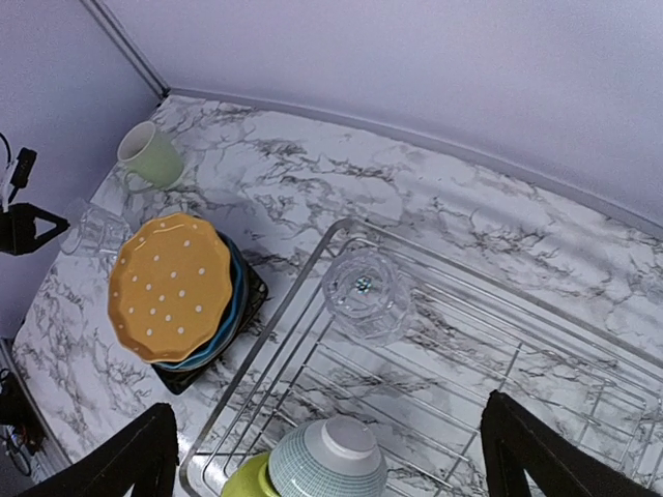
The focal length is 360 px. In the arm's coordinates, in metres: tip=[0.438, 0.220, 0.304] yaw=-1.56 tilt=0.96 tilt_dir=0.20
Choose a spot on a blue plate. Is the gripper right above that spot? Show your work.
Blue plate: pixel (205, 352)
Going straight down, the gripper lands at: (395, 414)
Offset right in the image: about -0.206 m
Offset up in the image: about 0.068 m
Image right, in the arm's axes = (cos(yaw), sin(yaw)) = (cos(-1.56), sin(-1.56)) = (0.011, -1.000)
Image up, in the arm's axes = (-sin(yaw), cos(yaw)) = (1.000, 0.011)
Move = offset right * image right + offset up * image up = -0.206 * (0.011, -1.000) + 0.068 * (1.000, 0.011) = (0.066, 0.207) m
New position = tip + move = (0.438, 0.220) + (0.066, 0.207) = (0.504, 0.427) m
Length of the move = sqrt(0.066^2 + 0.207^2) = 0.217 m
Lined up (within 0.02 m)? 0.217 >= 0.02, so no
